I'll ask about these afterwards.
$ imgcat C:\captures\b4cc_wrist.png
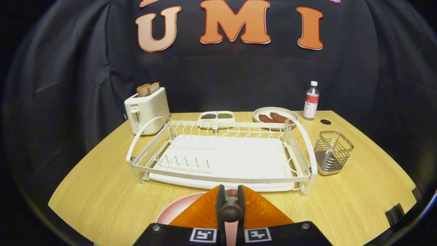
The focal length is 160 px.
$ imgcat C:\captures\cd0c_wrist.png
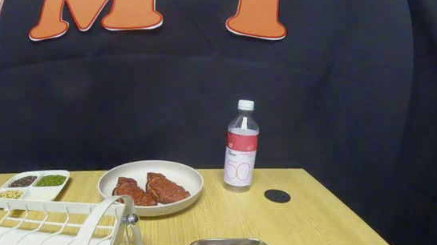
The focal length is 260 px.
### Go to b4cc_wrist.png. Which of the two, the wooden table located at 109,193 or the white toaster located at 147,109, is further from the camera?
the white toaster

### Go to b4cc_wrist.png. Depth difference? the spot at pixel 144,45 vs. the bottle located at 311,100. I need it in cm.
11.1 cm

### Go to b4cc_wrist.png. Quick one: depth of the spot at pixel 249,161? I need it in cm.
39.6 cm

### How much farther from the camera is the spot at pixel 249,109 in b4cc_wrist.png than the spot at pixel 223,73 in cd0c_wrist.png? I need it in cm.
19.5 cm

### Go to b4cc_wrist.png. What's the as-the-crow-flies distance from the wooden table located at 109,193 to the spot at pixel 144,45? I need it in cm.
80.4 cm

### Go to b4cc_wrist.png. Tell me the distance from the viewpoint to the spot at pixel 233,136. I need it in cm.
52.3 cm

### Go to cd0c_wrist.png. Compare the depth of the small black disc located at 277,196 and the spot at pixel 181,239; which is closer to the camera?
the spot at pixel 181,239

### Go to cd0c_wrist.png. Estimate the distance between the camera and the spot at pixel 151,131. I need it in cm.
61.8 cm

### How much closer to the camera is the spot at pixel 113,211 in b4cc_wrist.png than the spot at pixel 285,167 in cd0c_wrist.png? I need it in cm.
47.2 cm

